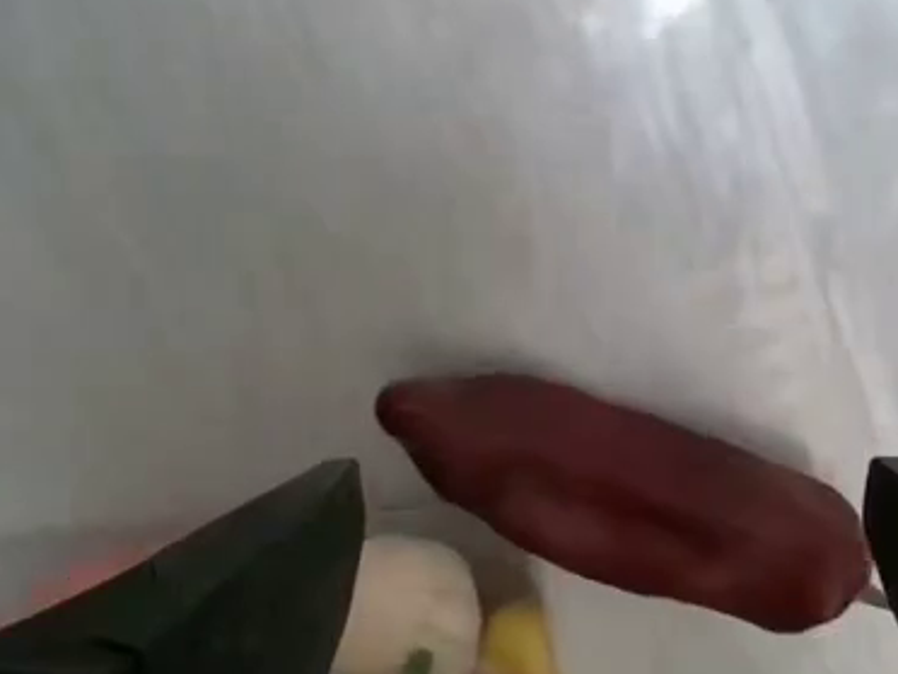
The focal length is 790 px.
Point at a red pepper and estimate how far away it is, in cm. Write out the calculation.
Pixel: (626, 498)
Edge pixels: (592, 578), (649, 414)
Size in the image = √((649 - 592)² + (578 - 414)²) = 174 px
Actual size ≈ 4.1 cm
Distance = focal length × actual size / size in the image = 790 × 4.1 / 174 = 18.6 cm
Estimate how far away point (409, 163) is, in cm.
18.6
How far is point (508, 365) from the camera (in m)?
0.202
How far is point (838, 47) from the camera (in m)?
0.180
